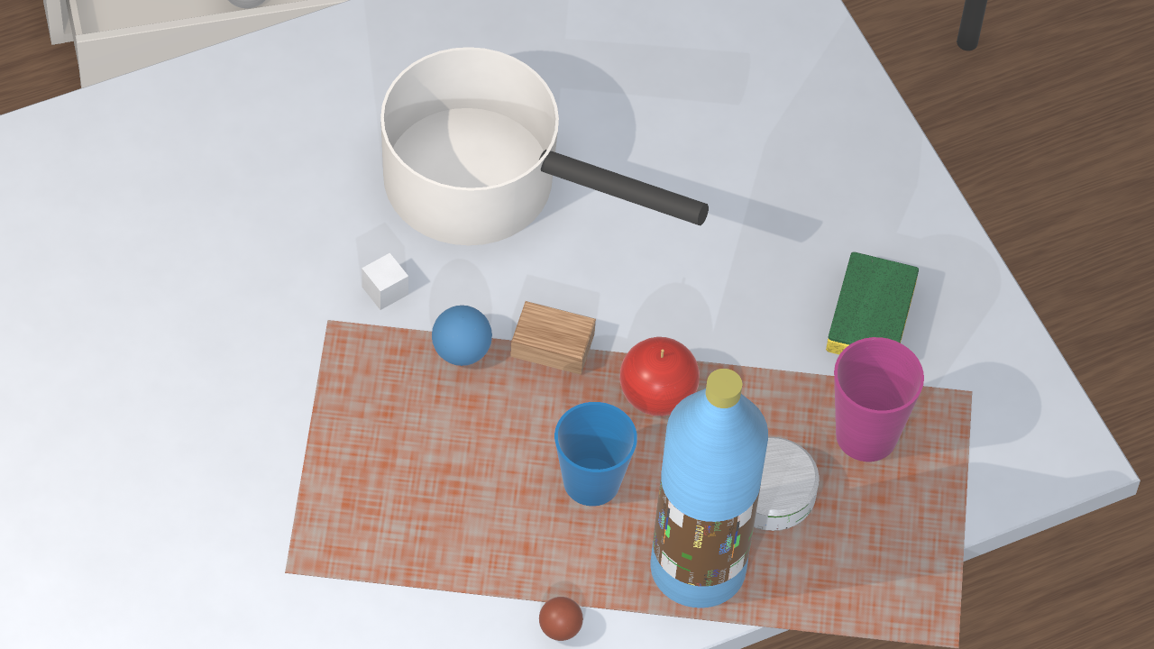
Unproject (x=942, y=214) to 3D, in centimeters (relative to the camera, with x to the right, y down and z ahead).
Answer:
(35.7, -10.7, 364.1)

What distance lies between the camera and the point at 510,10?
3.756m

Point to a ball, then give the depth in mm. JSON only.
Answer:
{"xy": [561, 618], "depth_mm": 3333}

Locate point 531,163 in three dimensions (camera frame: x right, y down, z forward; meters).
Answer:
(-0.044, -0.157, 3.648)

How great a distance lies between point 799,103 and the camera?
3.708 metres

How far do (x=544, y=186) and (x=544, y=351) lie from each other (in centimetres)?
17.9

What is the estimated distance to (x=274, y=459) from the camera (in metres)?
3.455

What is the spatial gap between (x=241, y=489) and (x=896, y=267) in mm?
663

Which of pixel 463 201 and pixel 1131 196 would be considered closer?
pixel 463 201

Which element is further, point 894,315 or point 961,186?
point 961,186

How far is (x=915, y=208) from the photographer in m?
3.643

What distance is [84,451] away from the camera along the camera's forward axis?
11.321 feet

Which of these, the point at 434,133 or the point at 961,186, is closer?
the point at 434,133

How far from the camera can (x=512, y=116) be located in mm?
3672

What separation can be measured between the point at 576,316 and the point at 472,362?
4.27 inches

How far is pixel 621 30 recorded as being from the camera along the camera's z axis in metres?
3.748

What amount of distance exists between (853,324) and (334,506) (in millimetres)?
523

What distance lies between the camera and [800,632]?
14.405 ft

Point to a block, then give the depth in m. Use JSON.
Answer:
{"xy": [553, 337], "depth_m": 3.506}
